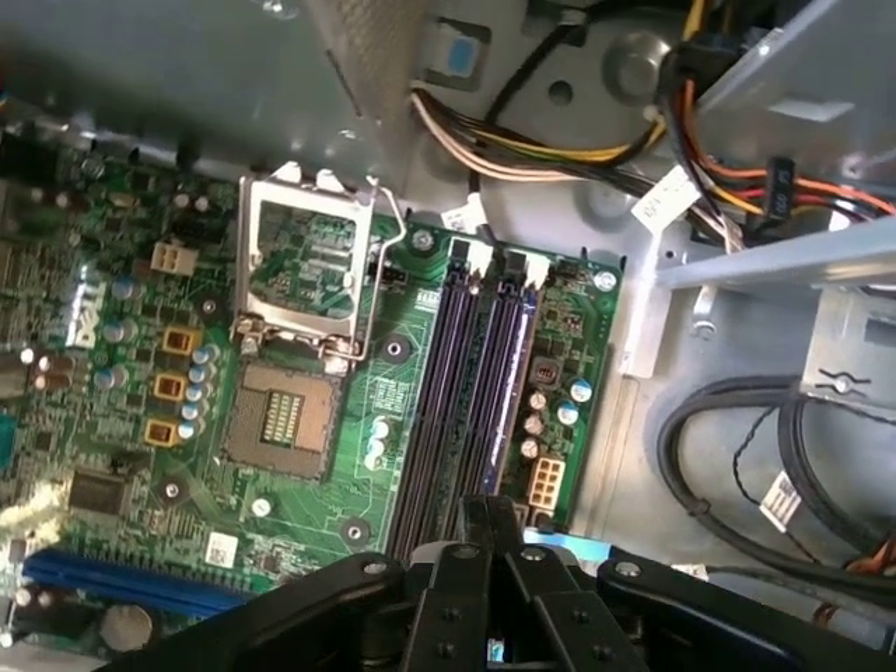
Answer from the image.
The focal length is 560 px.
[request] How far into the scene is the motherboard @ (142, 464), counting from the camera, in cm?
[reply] 21.7cm
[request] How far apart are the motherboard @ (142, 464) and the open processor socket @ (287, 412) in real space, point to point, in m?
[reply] 0.062m
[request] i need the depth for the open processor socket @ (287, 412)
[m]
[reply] 0.217m
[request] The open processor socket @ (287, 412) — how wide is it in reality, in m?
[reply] 0.040m
